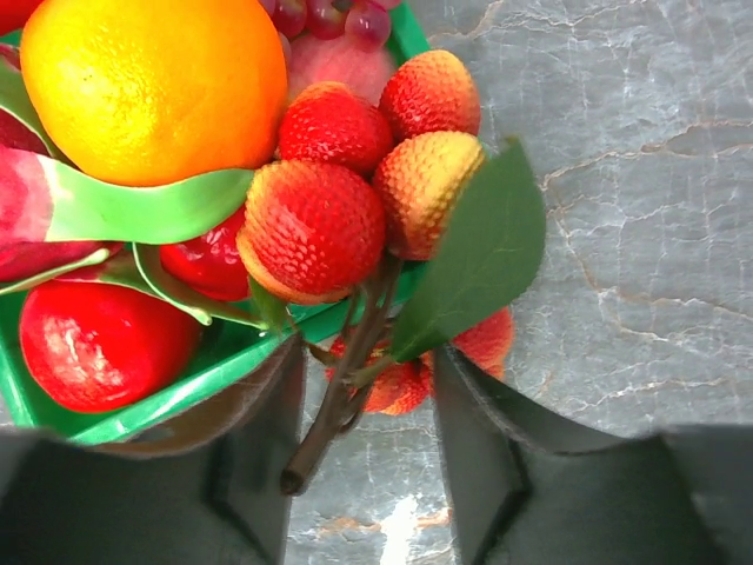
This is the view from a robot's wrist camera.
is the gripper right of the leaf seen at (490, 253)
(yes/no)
no
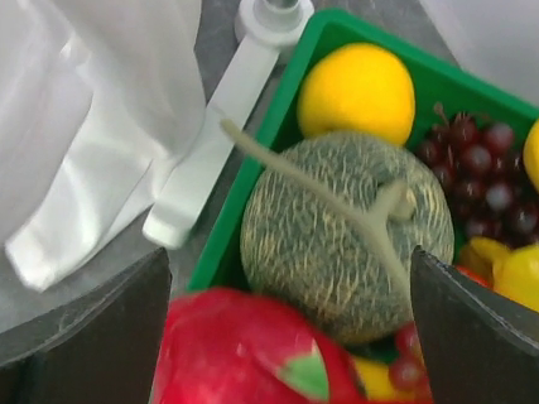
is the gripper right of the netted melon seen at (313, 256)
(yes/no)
no
